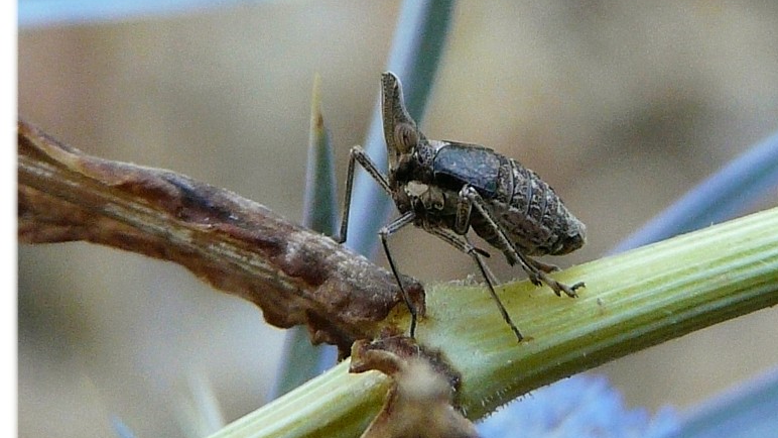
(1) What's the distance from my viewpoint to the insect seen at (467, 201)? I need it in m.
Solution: Approx. 0.037 m
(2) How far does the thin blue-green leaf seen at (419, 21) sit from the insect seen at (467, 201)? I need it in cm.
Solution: Approx. 0.6 cm
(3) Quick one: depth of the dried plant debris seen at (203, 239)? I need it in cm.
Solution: Approx. 3.2 cm
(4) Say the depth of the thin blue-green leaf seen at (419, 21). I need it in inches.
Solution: Approx. 1.6 in
